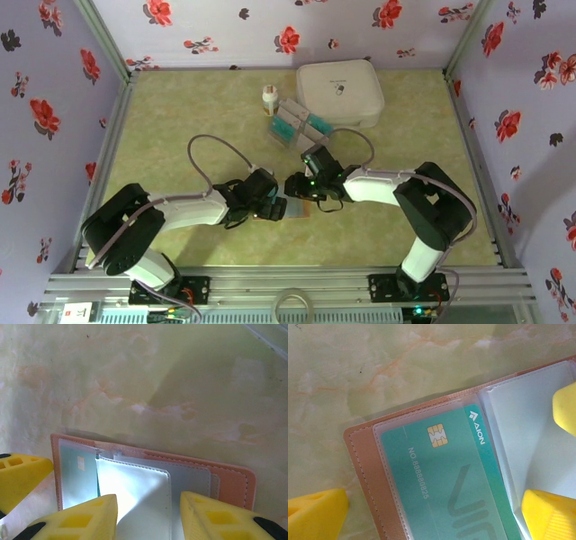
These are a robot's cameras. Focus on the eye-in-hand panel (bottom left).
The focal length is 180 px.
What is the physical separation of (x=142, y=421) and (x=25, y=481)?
133 millimetres

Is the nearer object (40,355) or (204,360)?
(204,360)

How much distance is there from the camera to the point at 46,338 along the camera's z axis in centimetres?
16.0

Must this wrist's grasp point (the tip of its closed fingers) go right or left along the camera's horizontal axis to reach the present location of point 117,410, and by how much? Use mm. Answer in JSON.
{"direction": "left", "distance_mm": 21}

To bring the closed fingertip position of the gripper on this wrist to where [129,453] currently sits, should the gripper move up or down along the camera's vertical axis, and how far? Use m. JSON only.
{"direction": "up", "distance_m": 0.023}

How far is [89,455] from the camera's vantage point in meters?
0.131

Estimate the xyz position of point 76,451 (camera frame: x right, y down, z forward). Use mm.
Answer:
(-55, 15, 140)

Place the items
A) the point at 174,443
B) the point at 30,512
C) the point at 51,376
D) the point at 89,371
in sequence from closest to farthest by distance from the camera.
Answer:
the point at 174,443 → the point at 89,371 → the point at 51,376 → the point at 30,512

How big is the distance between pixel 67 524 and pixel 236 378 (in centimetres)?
9.5

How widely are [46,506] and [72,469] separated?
0.092m

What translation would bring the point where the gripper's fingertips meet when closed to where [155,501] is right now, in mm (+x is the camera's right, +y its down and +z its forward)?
(5, 5, 11)

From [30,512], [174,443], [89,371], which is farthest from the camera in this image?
[30,512]

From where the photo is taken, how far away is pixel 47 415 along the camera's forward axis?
6.88 inches

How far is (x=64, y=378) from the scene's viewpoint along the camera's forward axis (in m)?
0.152

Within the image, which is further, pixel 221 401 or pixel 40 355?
pixel 40 355

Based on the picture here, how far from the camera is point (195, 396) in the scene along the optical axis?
0.090 metres

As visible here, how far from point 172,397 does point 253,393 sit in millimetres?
39

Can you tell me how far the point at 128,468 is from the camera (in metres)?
0.111

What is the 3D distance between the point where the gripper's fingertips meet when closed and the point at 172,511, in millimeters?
19

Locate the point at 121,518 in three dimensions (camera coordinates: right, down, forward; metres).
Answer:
(-0.016, 0.059, 0.120)

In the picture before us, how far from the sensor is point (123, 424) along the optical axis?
0.391 feet

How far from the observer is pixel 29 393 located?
0.192 metres

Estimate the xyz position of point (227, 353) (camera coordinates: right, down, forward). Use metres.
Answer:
(0.038, -0.036, 0.079)

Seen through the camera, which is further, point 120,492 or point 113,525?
point 120,492

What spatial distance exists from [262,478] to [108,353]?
11.6cm

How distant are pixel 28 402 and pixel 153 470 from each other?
172 millimetres

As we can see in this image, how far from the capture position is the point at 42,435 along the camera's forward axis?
0.606 feet
